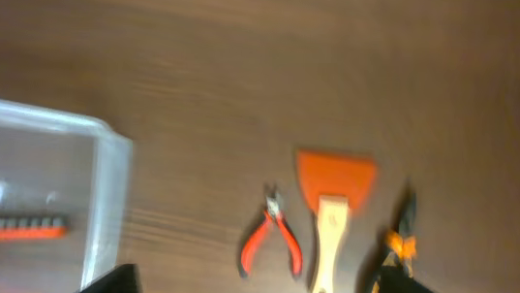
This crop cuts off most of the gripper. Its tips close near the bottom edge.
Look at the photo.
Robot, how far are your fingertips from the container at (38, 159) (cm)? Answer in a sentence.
Measured at the fingertips, my distance to the container is 37.6 cm.
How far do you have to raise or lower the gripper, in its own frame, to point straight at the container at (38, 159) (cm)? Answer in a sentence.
The up/down move of the end effector in its own frame that lines it up with the container at (38, 159) is 7.6 cm down.
